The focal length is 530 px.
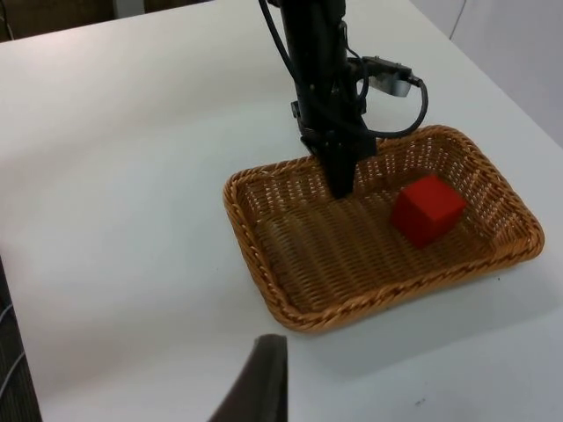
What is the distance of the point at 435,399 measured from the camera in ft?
1.657

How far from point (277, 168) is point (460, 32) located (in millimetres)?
447

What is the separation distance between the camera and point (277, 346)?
0.350 ft

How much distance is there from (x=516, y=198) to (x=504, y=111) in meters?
0.233

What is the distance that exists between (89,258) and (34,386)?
13.4 centimetres

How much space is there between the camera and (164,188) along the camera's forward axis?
615 millimetres

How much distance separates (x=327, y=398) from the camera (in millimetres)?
494

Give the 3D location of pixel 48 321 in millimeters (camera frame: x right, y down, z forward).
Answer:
(-218, 90, 510)

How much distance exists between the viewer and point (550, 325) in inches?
22.24

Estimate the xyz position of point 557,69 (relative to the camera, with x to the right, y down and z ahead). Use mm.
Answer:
(355, -202, 695)

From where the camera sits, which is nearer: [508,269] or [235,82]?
[508,269]

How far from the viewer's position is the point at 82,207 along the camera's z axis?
0.589 meters

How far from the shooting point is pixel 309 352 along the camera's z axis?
518mm

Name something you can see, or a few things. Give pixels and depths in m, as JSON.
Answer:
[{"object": "basket", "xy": [352, 281], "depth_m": 0.566}]

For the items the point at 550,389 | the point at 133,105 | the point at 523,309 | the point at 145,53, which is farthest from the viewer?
the point at 145,53

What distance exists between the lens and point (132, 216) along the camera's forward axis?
58.8 cm

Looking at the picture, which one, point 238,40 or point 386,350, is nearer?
point 386,350

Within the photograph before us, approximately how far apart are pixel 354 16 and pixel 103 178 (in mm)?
487
